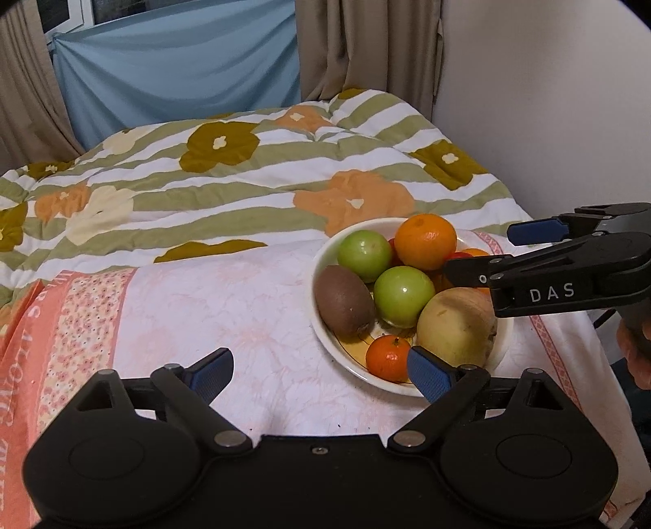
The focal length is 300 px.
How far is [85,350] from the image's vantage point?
0.821ft

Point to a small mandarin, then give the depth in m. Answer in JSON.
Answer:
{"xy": [388, 358], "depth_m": 0.221}

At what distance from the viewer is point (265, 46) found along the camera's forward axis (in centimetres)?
101.9

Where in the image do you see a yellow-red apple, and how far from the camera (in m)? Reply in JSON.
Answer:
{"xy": [457, 325], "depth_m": 0.194}

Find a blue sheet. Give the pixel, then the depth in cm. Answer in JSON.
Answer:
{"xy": [175, 61], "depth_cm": 95.1}

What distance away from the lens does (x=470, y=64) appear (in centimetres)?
84.0

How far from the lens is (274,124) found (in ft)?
2.69

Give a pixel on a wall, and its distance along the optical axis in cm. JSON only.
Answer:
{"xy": [549, 101], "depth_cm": 58.5}

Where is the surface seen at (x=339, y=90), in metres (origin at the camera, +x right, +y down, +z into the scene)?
(0.081, -0.768, 1.035)

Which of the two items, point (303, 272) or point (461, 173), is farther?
point (461, 173)

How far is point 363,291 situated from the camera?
0.26m

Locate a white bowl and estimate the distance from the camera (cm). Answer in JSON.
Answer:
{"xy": [325, 248], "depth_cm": 29.5}

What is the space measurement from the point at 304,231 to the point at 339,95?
761 mm

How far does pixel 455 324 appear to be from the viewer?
0.20m

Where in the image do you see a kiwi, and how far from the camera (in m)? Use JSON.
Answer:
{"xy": [344, 300], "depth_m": 0.249}

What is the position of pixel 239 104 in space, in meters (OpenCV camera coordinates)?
(-0.373, -0.834, 1.203)

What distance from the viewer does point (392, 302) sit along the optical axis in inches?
9.59

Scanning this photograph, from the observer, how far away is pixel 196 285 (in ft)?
1.01

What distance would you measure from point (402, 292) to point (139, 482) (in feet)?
0.74

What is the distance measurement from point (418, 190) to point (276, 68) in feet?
3.16

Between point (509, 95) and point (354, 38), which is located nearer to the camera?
point (509, 95)

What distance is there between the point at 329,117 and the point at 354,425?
3.592ft
